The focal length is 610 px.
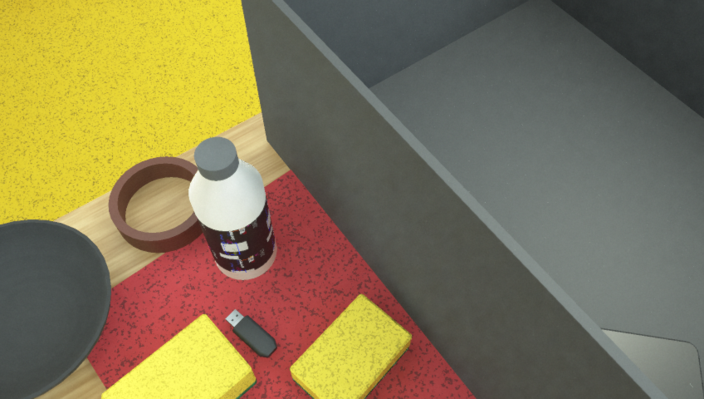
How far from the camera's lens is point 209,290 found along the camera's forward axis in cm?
55.0

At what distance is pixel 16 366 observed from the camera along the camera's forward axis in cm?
50.9

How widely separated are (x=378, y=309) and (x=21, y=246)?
322 millimetres

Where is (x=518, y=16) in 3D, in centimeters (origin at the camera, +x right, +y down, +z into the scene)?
(19.9, -21.9, 73.6)

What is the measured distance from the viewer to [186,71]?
1.524m

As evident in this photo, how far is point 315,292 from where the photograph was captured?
0.550 meters

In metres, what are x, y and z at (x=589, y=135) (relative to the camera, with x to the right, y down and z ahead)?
(0.248, -0.067, 0.644)

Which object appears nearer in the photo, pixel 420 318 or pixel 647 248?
pixel 420 318

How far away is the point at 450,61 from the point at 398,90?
0.247ft

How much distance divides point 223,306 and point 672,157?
0.471 m

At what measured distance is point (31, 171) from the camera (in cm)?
136.5

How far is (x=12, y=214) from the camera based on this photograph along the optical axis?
130.8 cm

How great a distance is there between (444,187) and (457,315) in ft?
0.415

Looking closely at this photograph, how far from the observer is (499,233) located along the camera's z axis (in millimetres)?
335

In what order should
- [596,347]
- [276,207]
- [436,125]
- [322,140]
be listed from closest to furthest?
1. [596,347]
2. [322,140]
3. [276,207]
4. [436,125]

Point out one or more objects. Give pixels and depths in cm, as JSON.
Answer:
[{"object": "bottle", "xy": [232, 210], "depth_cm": 46.1}, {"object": "sponge", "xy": [352, 353], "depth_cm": 49.1}]

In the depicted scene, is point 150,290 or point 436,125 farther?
point 436,125

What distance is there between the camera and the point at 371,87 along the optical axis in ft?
2.217
